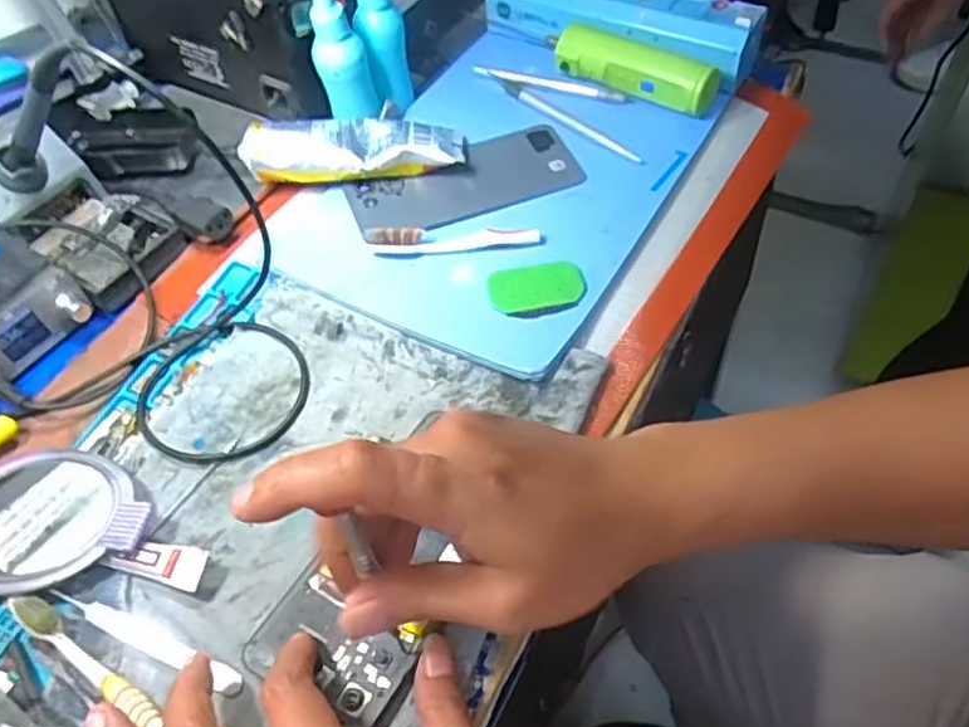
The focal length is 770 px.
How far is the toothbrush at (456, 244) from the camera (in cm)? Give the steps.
Opposite edges: (373, 250), (542, 234)
Physical span across the line of sight ≈ 10.9 cm
Apparent span = sqrt((542 - 373)^2 + (250 - 234)^2) = 170 px
Distance from the camera = focal length * physical span / apparent span = 770 * 10.9 / 170 = 49.4 cm
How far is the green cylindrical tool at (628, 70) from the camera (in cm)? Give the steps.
Opposite edges: (556, 44), (717, 96)
Physical span across the line of sight ≈ 12.3 cm
Apparent span = sqrt((717 - 556)^2 + (96 - 44)^2) = 169 px
Distance from the camera = focal length * physical span / apparent span = 770 * 12.3 / 169 = 56.0 cm
